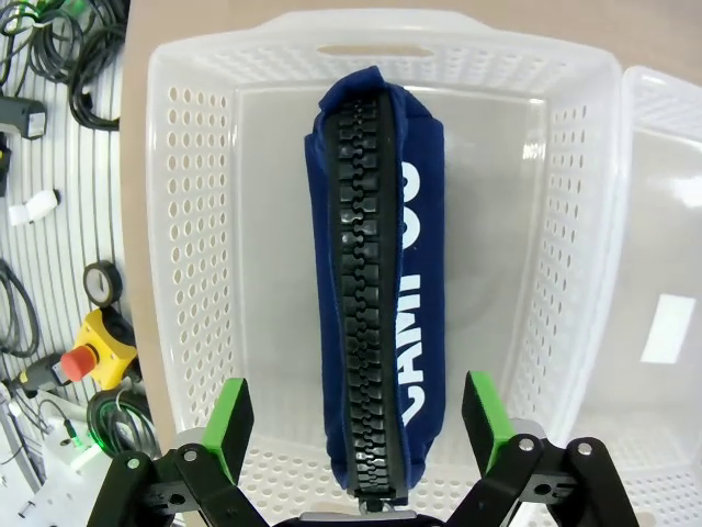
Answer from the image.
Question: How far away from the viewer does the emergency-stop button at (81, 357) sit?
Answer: I'd estimate 15.4 in.

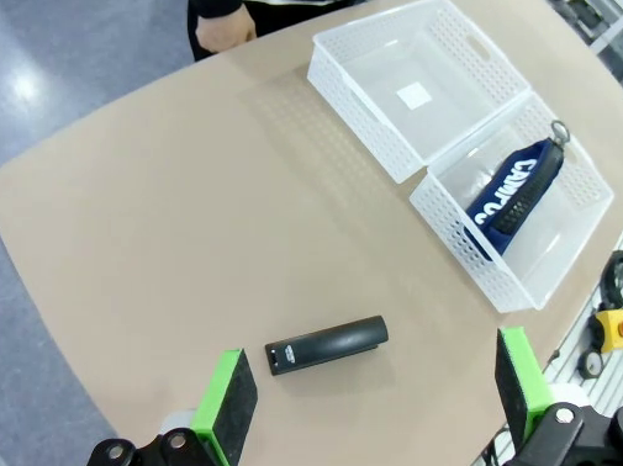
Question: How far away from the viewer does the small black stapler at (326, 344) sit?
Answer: I'd estimate 16.5 in.

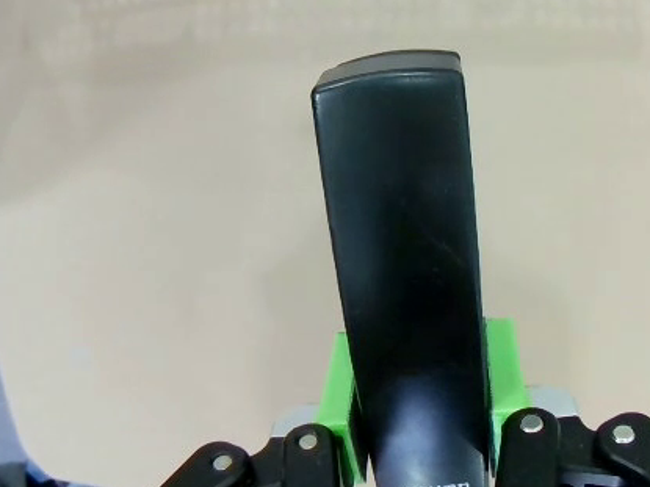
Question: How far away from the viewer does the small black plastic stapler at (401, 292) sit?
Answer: I'd estimate 4.2 in.

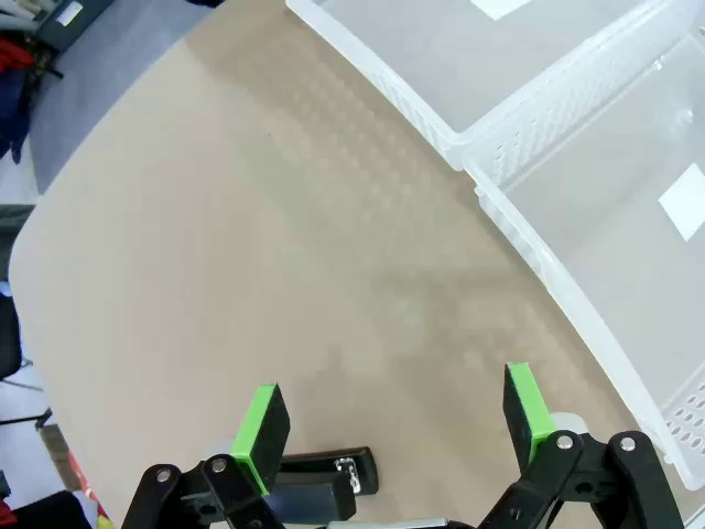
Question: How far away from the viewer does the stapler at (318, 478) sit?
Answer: I'd estimate 8.0 in.

